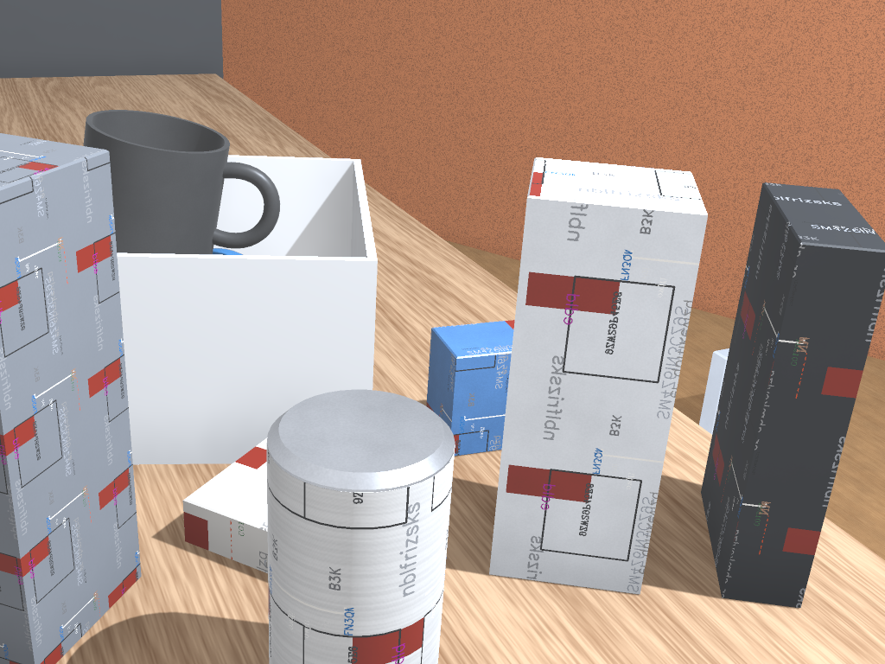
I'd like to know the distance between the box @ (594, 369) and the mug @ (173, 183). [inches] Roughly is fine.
about 11 in
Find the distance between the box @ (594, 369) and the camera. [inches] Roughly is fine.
about 17 in
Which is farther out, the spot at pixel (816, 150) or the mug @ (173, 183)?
the spot at pixel (816, 150)
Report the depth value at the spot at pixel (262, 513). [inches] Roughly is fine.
about 18 in
